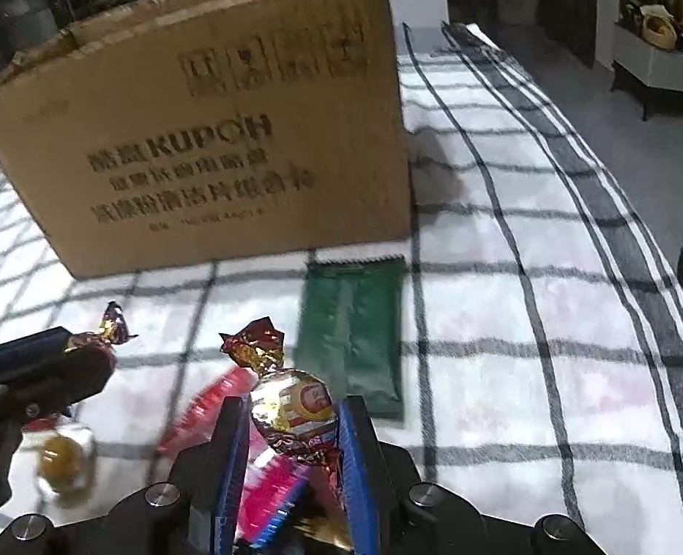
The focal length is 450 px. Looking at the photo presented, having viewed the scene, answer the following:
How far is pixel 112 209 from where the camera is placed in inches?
8.59

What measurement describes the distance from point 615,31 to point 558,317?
87.70 inches

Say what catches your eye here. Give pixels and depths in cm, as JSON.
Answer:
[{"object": "gold candy", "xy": [293, 400], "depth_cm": 11.3}, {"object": "green packet", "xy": [352, 334], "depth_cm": 19.3}]

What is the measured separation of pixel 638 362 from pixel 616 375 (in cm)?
1.5

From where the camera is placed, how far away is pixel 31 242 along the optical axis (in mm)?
306

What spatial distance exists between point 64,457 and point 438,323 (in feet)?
0.591

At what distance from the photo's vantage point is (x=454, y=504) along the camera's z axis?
72 millimetres

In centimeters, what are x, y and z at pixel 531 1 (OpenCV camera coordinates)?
(136.9, -190.3, 251.7)

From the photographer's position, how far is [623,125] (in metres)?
1.587

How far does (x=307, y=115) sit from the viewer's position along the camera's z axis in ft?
0.610

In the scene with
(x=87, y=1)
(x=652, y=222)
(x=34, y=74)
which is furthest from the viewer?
(x=87, y=1)

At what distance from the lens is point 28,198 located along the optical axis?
20.8 cm

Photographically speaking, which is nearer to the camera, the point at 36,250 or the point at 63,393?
the point at 63,393

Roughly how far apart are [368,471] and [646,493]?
13.0cm

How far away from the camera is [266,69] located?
16.9 cm

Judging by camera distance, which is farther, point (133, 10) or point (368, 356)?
point (133, 10)

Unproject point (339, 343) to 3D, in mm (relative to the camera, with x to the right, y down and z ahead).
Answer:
(-1, 28, 192)

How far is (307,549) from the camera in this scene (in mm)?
131
